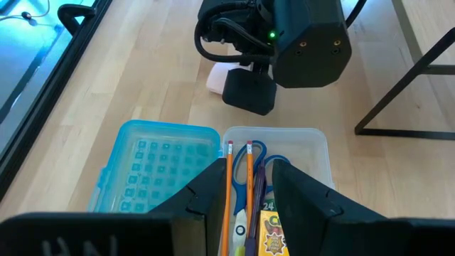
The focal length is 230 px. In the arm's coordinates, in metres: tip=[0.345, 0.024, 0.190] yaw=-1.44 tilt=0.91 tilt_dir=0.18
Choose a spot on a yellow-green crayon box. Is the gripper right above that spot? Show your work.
Yellow-green crayon box: at (270, 231)
Going straight down, the gripper lands at: (249, 230)
Error right in the picture ≈ 0.022 m
Error up in the picture ≈ -0.003 m
Picture right, in the arm's axes = (cos(yaw), sin(yaw)) = (cos(-1.44), sin(-1.44)) = (0.130, -0.991)
Picture up, in the arm's axes = (-sin(yaw), cos(yaw)) = (0.991, 0.130)
Move = error right × picture right + error up × picture up = 0.022 × (0.130, -0.991) + (-0.003) × (0.991, 0.130) = (0.000, -0.022) m
Goal = tip + move = (0.345, 0.024) + (0.000, -0.022) = (0.345, 0.002) m
Distance to move = √(0.000² + (-0.022)²) = 0.022 m
Lined up (within 0.02 m)? 0.022 ≥ 0.02, so no
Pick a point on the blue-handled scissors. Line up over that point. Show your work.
Blue-handled scissors: at (257, 153)
Going straight down, the gripper lands at: (249, 230)
Error right in the picture ≈ 0.016 m
Error up in the picture ≈ 0.100 m
Picture right, in the arm's axes = (cos(yaw), sin(yaw)) = (cos(-1.44), sin(-1.44)) = (0.130, -0.991)
Picture up, in the arm's axes = (-sin(yaw), cos(yaw)) = (0.991, 0.130)
Move = error right × picture right + error up × picture up = 0.016 × (0.130, -0.991) + 0.100 × (0.991, 0.130) = (0.101, -0.003) m
Goal = tip + move = (0.345, 0.024) + (0.101, -0.003) = (0.446, 0.021) m
Distance to move = √(0.101² + (-0.003)²) = 0.101 m
Lined up before the move (within 0.02 m)? 0.101 ≥ 0.02, so no
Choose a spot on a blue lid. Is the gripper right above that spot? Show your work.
Blue lid: at (160, 167)
Going straight down, the gripper lands at: (249, 230)
Error right in the picture ≈ -0.117 m
Error up in the picture ≈ 0.082 m
Picture right, in the arm's axes = (cos(yaw), sin(yaw)) = (cos(-1.44), sin(-1.44)) = (0.130, -0.991)
Picture up, in the arm's axes = (-sin(yaw), cos(yaw)) = (0.991, 0.130)
Move = error right × picture right + error up × picture up = -0.117 × (0.130, -0.991) + 0.082 × (0.991, 0.130) = (0.066, 0.127) m
Goal = tip + move = (0.345, 0.024) + (0.066, 0.127) = (0.411, 0.151) m
Distance to move = √(0.066² + 0.127²) = 0.143 m
Lined up (within 0.02 m)? 0.143 ≥ 0.02, so no
